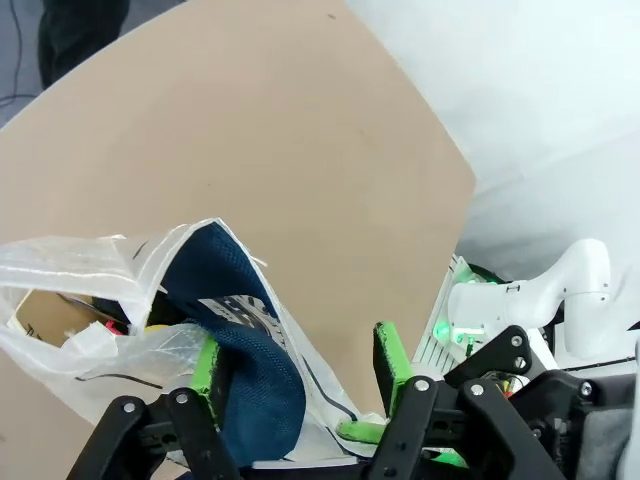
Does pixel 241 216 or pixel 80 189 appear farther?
pixel 241 216

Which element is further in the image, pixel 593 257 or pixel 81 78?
pixel 593 257

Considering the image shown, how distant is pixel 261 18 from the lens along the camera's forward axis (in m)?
0.435

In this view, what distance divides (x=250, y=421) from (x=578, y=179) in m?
1.291

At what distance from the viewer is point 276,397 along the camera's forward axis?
13.7cm

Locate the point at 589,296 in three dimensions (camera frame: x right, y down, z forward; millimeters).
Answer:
(517, 99, 553)

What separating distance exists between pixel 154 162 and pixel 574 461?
388 mm

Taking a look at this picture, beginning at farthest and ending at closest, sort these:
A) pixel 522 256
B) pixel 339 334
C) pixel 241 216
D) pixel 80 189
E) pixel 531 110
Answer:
pixel 522 256, pixel 531 110, pixel 339 334, pixel 241 216, pixel 80 189

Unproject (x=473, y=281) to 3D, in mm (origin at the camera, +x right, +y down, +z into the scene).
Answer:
(385, 91, 849)

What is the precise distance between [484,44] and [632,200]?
0.749 m

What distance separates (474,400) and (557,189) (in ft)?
4.259

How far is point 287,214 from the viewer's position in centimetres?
42.1

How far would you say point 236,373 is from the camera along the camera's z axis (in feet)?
0.459

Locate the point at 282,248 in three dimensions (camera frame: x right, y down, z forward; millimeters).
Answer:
(-42, 4, 409)

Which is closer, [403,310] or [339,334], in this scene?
[339,334]

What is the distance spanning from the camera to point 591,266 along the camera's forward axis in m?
0.549

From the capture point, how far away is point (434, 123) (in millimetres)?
664

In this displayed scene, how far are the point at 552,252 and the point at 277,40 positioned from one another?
1375 mm

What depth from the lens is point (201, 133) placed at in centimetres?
36.6

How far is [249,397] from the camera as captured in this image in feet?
0.458

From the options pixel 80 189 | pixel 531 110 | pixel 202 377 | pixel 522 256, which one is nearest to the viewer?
pixel 202 377

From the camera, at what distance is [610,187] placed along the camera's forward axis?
0.943m

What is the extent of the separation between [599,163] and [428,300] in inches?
35.10
